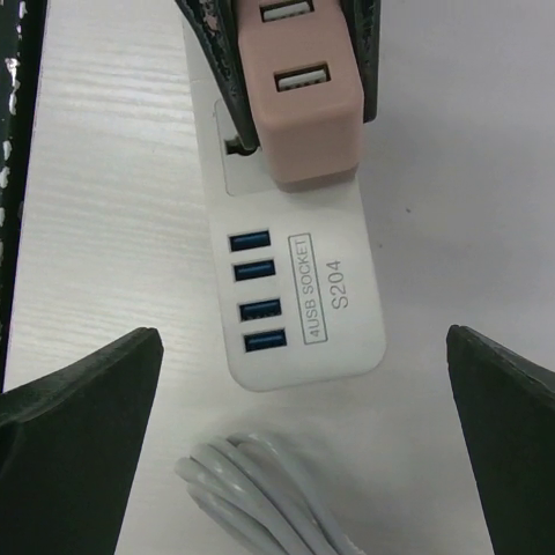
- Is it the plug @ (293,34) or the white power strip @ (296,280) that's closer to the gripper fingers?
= white power strip
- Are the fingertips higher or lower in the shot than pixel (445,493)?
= higher
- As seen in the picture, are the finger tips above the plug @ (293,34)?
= no
